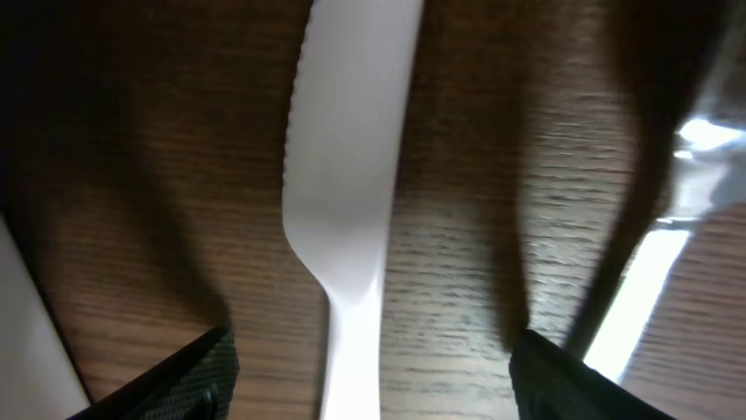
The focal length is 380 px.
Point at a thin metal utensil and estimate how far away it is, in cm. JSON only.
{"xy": [347, 100], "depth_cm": 7.2}
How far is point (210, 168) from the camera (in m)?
0.08
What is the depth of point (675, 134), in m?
0.07
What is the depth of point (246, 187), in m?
0.08
